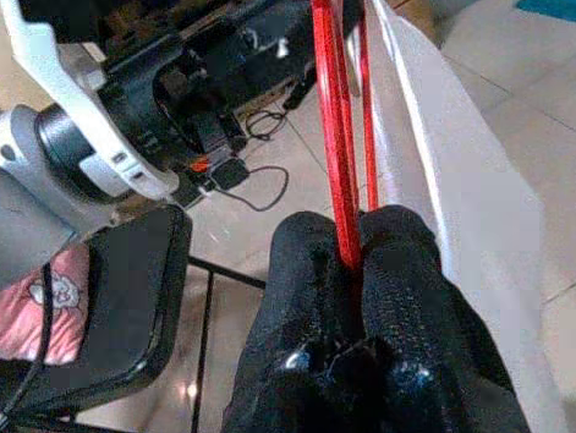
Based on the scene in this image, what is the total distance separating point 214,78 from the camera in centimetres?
19.6

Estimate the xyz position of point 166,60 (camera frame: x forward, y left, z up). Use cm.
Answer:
(18.5, 4.5, 5.9)

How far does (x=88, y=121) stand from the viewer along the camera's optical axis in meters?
0.186

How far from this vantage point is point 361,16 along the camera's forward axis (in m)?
0.192

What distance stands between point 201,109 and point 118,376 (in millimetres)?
810

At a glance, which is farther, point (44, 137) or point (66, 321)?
point (66, 321)

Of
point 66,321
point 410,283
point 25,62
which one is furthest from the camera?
point 66,321

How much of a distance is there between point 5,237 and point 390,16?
181mm

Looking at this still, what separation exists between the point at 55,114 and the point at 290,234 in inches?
6.14

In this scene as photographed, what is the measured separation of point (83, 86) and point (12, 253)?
7.9 centimetres

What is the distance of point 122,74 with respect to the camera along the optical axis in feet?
0.616

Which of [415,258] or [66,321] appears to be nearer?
[415,258]

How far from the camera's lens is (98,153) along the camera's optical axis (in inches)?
7.63

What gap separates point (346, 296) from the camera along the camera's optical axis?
0.073 meters

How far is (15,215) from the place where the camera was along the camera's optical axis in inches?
8.12

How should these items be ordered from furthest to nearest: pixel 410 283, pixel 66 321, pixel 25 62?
1. pixel 66 321
2. pixel 25 62
3. pixel 410 283

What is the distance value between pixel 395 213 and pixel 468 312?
27 millimetres

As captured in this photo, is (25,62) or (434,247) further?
(25,62)

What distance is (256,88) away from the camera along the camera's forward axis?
8.06 inches

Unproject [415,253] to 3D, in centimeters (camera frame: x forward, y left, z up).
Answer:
(7.6, -2.0, -0.6)

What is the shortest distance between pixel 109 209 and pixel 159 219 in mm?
903

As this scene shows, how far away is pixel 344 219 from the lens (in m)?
0.078

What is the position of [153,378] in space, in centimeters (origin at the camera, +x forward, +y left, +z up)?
(89.8, 23.2, -28.2)
